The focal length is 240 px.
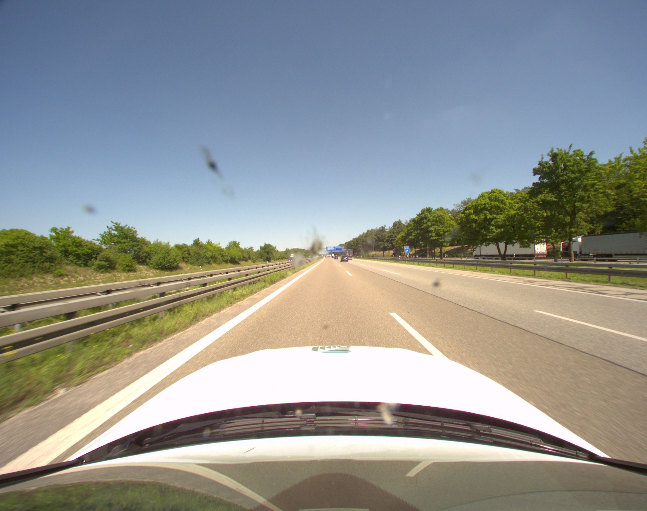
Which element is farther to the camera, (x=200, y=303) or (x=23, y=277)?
(x=23, y=277)

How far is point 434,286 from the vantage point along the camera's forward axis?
11.0m

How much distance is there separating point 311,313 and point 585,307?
23.9ft

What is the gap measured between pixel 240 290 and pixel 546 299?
33.9 ft

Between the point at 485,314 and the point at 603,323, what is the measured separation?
6.65 feet

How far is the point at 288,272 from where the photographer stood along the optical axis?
19296 mm

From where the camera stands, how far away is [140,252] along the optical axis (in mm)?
41339

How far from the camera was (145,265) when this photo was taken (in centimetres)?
4182

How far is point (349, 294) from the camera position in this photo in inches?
361

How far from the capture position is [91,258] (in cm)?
3256

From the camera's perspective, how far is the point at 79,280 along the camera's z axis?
28619mm

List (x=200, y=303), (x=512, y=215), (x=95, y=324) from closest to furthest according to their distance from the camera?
(x=95, y=324), (x=200, y=303), (x=512, y=215)

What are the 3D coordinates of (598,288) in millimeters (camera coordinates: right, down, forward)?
(10734, 1351, 9598)

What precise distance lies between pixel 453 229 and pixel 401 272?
3478cm

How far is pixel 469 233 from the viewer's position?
116 feet

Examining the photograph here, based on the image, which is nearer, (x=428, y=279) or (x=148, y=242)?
(x=428, y=279)

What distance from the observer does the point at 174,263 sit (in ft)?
152

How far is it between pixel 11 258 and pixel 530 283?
43391 millimetres

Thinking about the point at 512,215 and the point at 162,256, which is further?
the point at 162,256

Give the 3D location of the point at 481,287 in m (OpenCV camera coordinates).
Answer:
(6.78, 1.44, 10.72)

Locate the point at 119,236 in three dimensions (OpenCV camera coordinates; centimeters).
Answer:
(-3351, -285, 3900)

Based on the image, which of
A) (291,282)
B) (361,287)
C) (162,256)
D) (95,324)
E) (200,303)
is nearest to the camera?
(95,324)

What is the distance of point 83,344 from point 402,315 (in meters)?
5.86
